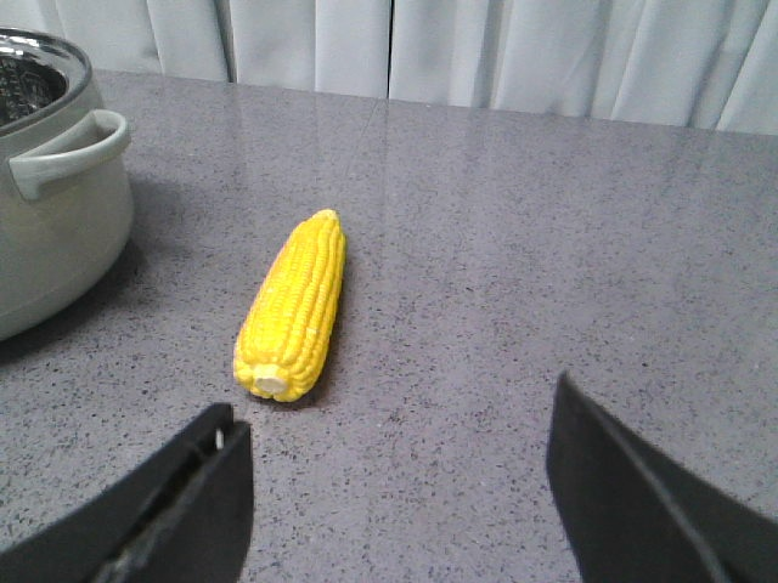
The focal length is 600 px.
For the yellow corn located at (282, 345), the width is 1.9 inches.
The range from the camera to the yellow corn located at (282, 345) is 12.7 inches.
